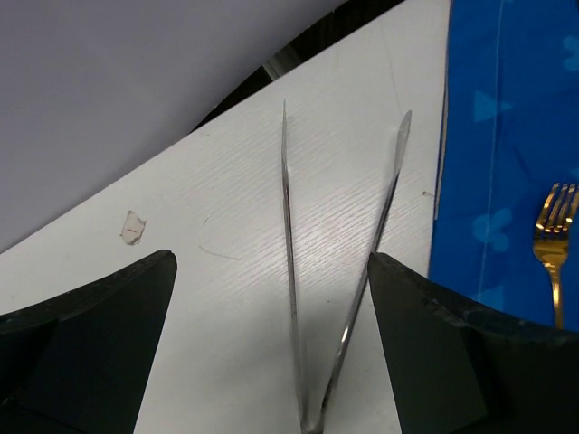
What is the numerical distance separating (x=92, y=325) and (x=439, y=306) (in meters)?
0.09

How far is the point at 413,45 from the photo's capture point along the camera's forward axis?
335 mm

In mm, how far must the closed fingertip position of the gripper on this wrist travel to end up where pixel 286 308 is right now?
164

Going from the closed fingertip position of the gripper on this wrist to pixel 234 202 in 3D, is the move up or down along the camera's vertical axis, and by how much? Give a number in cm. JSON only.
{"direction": "up", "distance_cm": 3.3}

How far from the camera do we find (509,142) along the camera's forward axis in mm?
305

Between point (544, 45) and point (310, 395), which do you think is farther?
point (544, 45)

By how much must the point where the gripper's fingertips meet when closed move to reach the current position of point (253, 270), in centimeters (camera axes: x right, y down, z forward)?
(-2.0, 2.7, 16.2)

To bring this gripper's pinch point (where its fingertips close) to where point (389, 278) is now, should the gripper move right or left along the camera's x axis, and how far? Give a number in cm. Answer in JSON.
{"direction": "right", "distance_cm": 4.2}

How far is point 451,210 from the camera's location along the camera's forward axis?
0.30m

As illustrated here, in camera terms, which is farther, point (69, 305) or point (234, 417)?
point (234, 417)

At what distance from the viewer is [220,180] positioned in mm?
331

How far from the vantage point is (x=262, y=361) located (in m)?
0.30

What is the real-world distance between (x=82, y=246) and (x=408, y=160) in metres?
0.31

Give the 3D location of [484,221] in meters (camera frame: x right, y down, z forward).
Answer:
(0.169, 0.001, 0.295)

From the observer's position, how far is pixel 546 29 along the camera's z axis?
320 millimetres

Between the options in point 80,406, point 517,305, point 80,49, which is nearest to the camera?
point 80,406

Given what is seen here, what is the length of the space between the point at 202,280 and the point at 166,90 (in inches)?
6.68

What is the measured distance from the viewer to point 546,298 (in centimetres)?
28.0

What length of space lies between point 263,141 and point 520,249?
0.783 feet

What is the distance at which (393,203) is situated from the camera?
0.31 m

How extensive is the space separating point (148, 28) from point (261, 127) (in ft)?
0.41

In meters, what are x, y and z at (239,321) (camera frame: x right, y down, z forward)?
(-0.037, 0.087, 0.305)

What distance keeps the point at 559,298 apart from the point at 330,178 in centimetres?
20.7

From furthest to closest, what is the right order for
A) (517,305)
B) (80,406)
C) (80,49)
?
(517,305), (80,49), (80,406)

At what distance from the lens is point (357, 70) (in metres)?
0.34

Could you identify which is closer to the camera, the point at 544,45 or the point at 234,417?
the point at 234,417

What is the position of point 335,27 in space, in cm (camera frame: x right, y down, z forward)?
(5.5, -20.3, 37.1)
